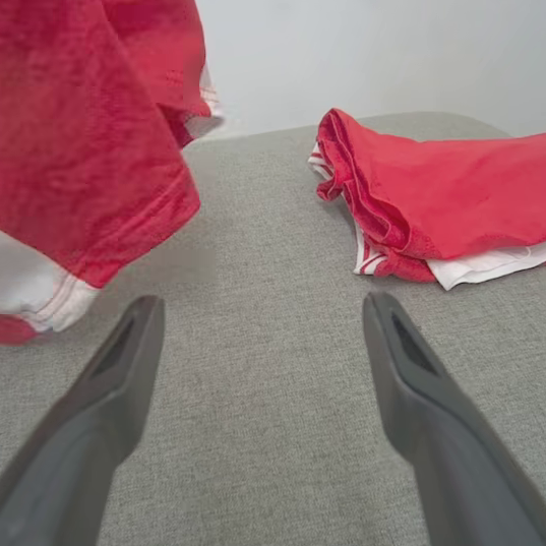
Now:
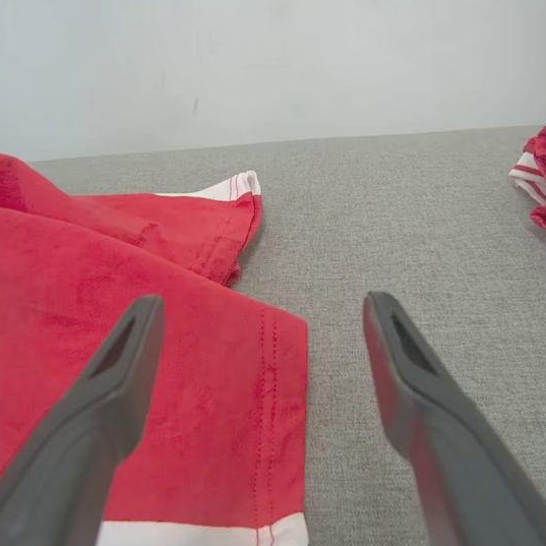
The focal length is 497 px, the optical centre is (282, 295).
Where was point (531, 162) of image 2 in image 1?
[318, 148]
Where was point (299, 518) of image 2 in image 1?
hidden
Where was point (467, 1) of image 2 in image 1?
[281, 16]
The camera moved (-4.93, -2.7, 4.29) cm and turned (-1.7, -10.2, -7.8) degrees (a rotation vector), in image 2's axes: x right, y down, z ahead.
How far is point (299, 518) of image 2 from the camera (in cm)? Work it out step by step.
In image 1: hidden, so can't triangulate
Depth by eye ≈ 16.9 cm
